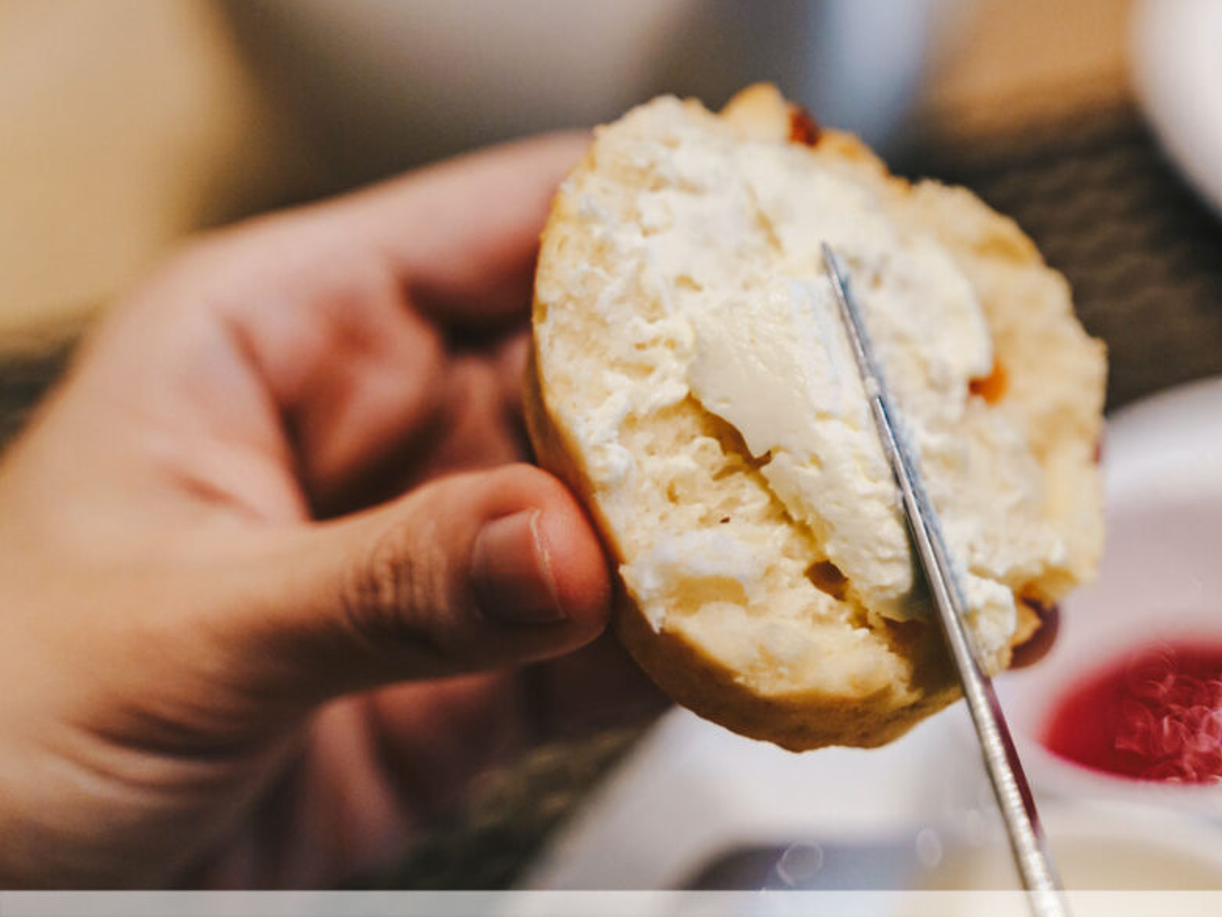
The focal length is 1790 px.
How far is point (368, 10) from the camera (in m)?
0.27
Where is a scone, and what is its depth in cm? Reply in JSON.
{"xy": [787, 423], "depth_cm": 16.9}
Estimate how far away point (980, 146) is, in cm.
32.9
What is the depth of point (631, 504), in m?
0.17
